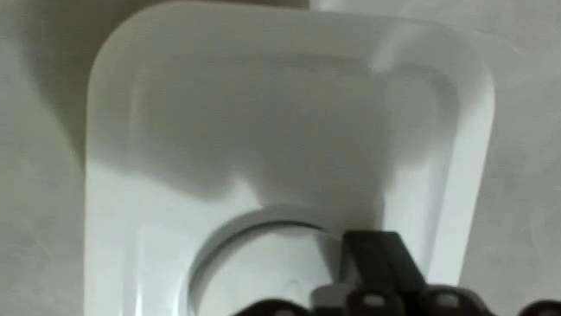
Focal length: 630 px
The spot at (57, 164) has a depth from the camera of 316 millimetres.
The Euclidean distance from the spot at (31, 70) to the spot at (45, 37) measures 17 millimetres.
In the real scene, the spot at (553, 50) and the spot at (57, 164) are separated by 268 millimetres, point to point.
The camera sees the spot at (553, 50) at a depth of 350 millimetres.
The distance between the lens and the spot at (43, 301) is 336 millimetres.
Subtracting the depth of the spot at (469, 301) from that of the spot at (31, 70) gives 173 millimetres.
